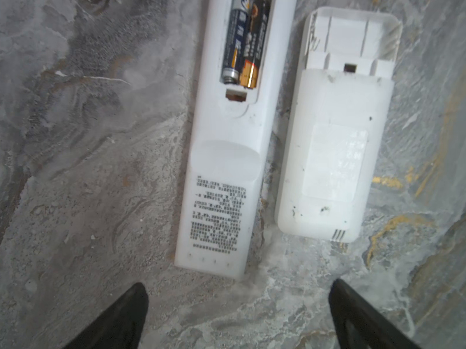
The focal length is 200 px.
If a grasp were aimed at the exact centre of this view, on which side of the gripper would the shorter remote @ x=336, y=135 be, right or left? right
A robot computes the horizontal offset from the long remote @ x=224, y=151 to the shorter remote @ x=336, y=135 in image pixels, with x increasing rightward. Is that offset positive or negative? positive
